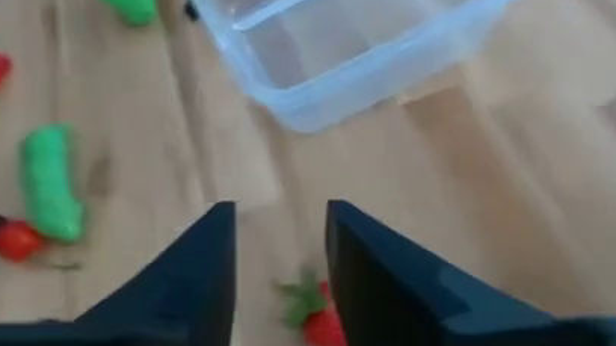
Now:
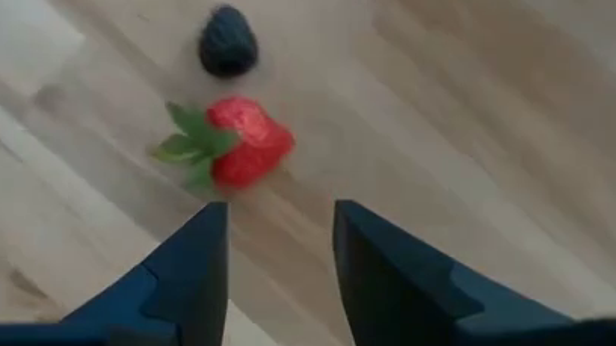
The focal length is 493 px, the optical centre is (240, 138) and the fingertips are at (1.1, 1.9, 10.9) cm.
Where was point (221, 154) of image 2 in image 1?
[314, 311]
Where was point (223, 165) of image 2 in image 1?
[313, 321]
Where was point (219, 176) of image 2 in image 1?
[308, 328]
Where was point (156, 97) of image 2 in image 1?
[295, 253]
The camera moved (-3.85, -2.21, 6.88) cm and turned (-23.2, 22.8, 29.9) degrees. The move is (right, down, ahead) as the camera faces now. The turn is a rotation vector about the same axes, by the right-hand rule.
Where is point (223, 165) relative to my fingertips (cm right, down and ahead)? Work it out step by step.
Match in image 1: (313, 321)
Lens distortion: small
Without the rotation = (313, 321) rotated by (23.2, -22.8, -29.9) degrees = (149, 113)
Disparity in x = 149 − 223 = -74 px
Pixels from centre = 149 − 240 = -91 px
Depth = (focal length × move right − pixels from centre × move ahead) / disparity = (493 × (-3.85) − (-91) × 6.88) / (-74) = (-1898.05 − (-626.08)) / (-74) = -1271.97 / (-74) = 17.2 cm
Right of the camera = (x − centre x) × depth / focal length = (223 − 240) × 17.2 / 493 = -0.6 cm
Down from the camera = (y − centre y) × depth / focal length = (165 − 138) × 17.2 / 493 = 0.9 cm
From the fingertips = (right, down, depth) − fingertips = (-0.6, 0.9, 17.2) − (1.1, 1.9, 10.9) = (-1.7, -1.0, 6.3) cm
Between the fingers? no
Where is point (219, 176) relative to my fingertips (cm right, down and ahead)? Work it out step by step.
Match in image 1: (308, 328)
Lens distortion: small
Without the rotation = (308, 328) rotated by (23.2, -22.8, -29.9) degrees = (148, 121)
Disparity in x = 148 − 219 = -71 px
Pixels from centre = 148 − 240 = -92 px
Depth = (focal length × move right − pixels from centre × move ahead) / disparity = (493 × (-3.85) − (-92) × 6.88) / (-71) = (-1898.05 − (-632.96)) / (-71) = -1265.09 / (-71) = 17.8 cm
Right of the camera = (x − centre x) × depth / focal length = (219 − 240) × 17.8 / 493 = -0.8 cm
Down from the camera = (y − centre y) × depth / focal length = (176 − 138) × 17.8 / 493 = 1.4 cm
From the fingertips = (right, down, depth) − fingertips = (-0.8, 1.4, 17.8) − (1.1, 1.9, 10.9) = (-1.9, -0.5, 6.9) cm
Between the fingers? no
